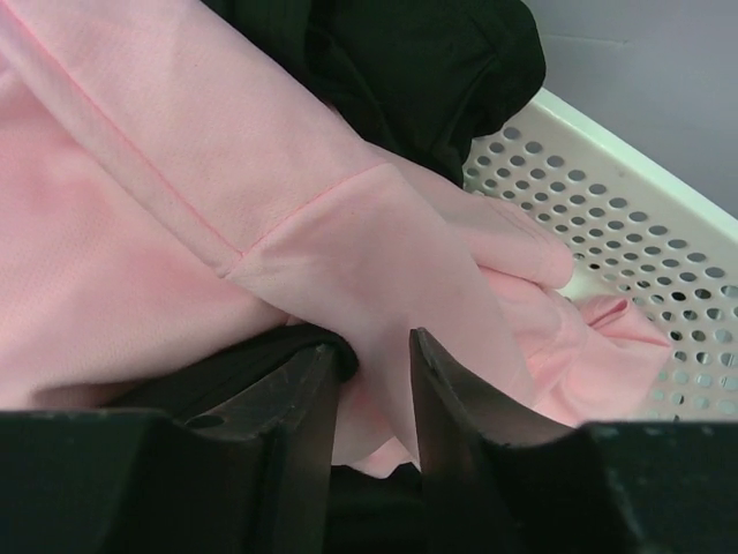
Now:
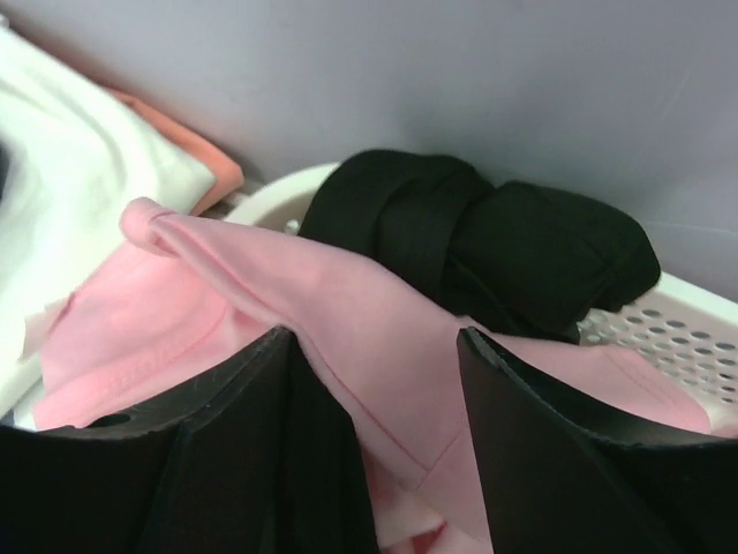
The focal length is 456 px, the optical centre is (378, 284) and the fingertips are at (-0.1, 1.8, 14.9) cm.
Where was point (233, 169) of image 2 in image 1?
out of view
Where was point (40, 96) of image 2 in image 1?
out of view
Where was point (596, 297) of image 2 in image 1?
[475, 86]
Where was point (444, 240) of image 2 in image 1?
[306, 3]
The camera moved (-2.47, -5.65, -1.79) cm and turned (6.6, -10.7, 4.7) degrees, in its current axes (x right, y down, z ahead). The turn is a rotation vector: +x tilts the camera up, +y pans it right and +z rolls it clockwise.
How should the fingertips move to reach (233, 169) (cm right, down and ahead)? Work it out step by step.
Same point in image 1: out of view, so can't triangulate
Estimated depth ≈ 29.0 cm
Right of the camera = (x − centre x) × depth / focal length = (233 − 378) × 29.0 / 456 = -9.2 cm
Down from the camera = (y − centre y) × depth / focal length = (169 − 284) × 29.0 / 456 = -7.3 cm
Offset = (right, down, depth) − fingertips = (-9.2, -7.3, 29.0) − (-0.1, 1.8, 14.9) = (-9.1, -9.1, 14.1) cm
Is that point where the fingertips would close? no
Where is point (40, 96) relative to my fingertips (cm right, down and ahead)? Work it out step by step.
Same point in image 1: out of view, so can't triangulate
Estimated depth ≈ 22.7 cm
Right of the camera ≈ -17.1 cm
Down from the camera ≈ -9.5 cm
Offset = (right, down, depth) − fingertips = (-17.1, -9.5, 22.7) − (-0.1, 1.8, 14.9) = (-17.0, -11.3, 7.8) cm
Is that point where the fingertips would close? no
